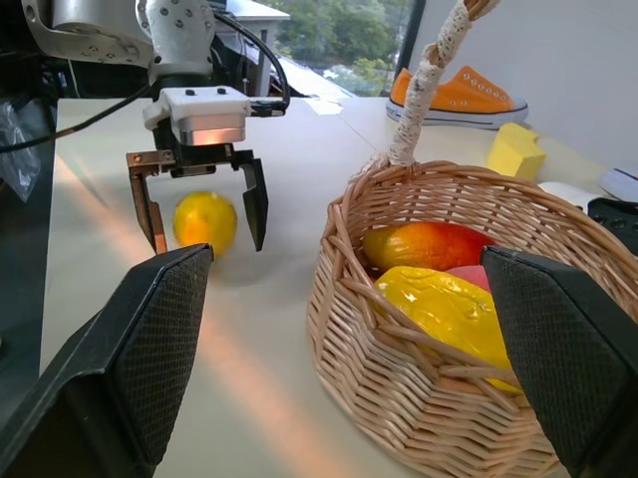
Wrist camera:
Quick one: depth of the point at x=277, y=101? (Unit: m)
0.301

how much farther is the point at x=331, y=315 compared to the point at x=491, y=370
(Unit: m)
0.059

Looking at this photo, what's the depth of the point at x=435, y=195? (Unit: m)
0.321

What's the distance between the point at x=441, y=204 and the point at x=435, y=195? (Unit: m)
0.011

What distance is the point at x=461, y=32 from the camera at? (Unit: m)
0.219

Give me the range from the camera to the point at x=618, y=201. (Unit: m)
0.405

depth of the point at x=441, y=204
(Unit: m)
0.327

